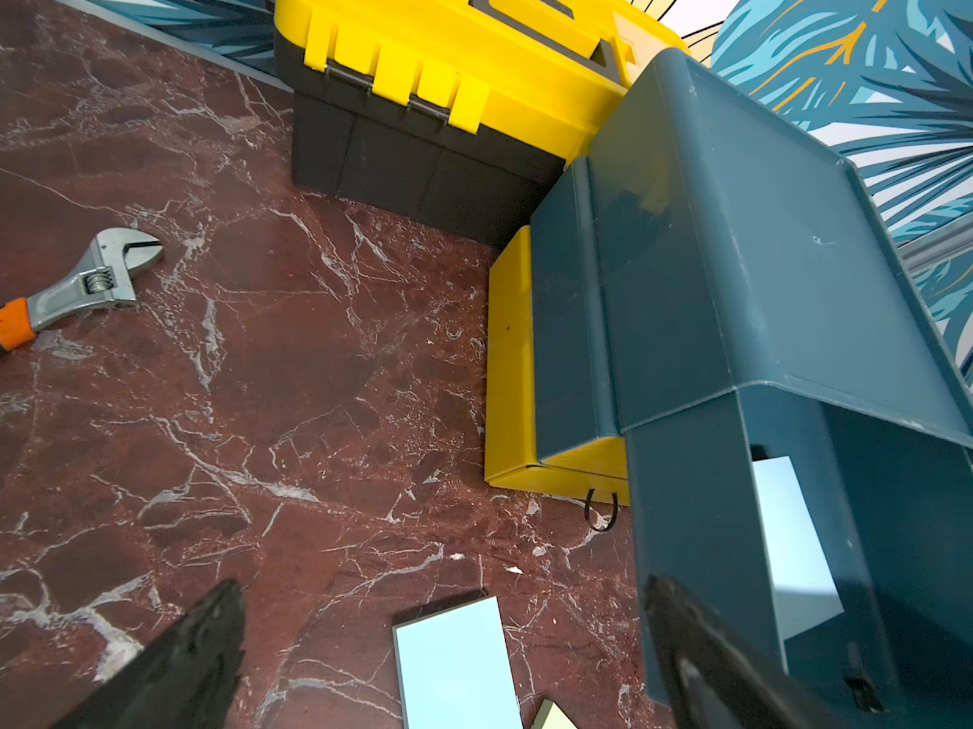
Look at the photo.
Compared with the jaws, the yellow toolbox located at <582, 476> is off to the right.
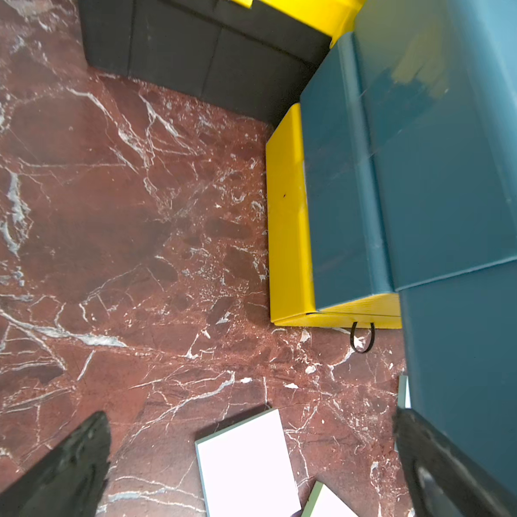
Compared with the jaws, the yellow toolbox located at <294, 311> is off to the right.
